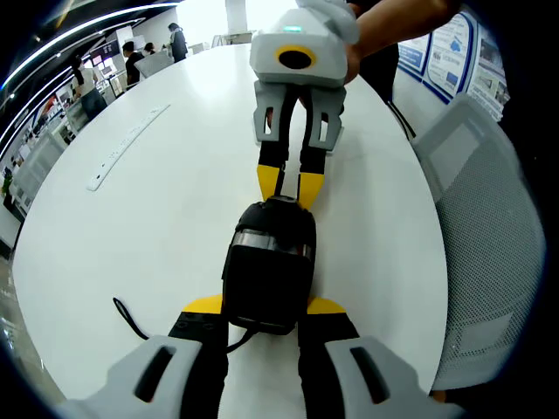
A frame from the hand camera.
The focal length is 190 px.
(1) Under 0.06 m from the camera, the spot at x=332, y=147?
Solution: Nope.
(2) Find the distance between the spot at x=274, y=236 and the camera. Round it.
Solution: 9 cm.
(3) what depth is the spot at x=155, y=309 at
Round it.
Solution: 14 cm.
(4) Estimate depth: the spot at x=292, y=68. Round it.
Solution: 11 cm.
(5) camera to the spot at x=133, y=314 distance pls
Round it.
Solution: 13 cm.
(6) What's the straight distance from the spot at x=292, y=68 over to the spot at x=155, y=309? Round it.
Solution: 25 cm.
